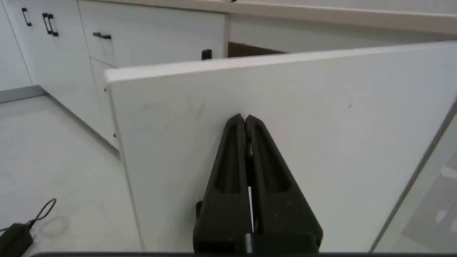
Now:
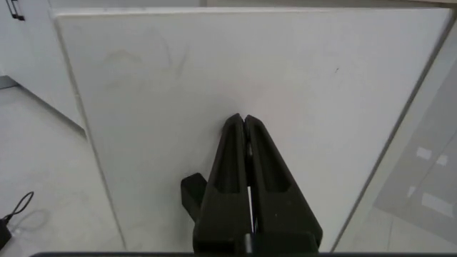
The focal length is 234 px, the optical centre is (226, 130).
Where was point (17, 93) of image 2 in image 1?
[46, 102]
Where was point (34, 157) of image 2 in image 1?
[58, 164]
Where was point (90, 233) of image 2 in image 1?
[106, 243]
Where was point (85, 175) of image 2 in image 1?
[104, 185]
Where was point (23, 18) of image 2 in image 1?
[57, 34]
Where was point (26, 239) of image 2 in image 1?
[47, 245]
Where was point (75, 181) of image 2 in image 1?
[94, 190]
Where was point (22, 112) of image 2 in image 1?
[49, 120]
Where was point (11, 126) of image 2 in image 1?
[39, 133]
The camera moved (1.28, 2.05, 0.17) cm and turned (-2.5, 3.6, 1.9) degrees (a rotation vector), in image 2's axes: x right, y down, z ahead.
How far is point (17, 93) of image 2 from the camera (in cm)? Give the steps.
Same point in image 1: (46, 102)
Lens distortion: small
Without the rotation = (46, 102) rotated by (2.5, -3.6, -1.9) degrees = (19, 96)
Disparity in y = 96 - 93 = 3 px, too small to triangulate
Depth ≈ 177.7 cm
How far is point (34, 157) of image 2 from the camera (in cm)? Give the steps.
Same point in image 1: (58, 164)
Lens distortion: small
Without the rotation = (58, 164) rotated by (2.5, -3.6, -1.9) degrees = (37, 161)
Disparity in y = 161 - 157 = 4 px, too small to triangulate
Depth ≈ 116.0 cm
